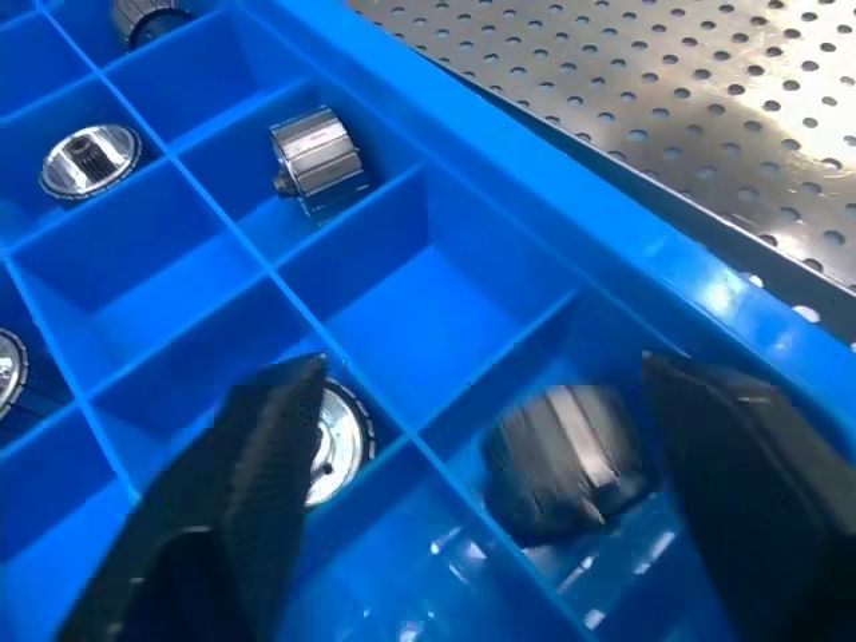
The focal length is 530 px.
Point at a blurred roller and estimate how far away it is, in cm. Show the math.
Location: (570, 455)
Opposite edges: (535, 393), (588, 531)
Size in pixels = sqrt((588 - 535)^2 + (531 - 393)^2) = 148 px
True size: about 3.0 cm
Depth = focal length * true size / size in pixels = 530 * 3.0 / 148 = 10.7 cm
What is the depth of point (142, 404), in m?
0.132
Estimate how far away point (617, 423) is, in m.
0.112
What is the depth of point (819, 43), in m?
0.235
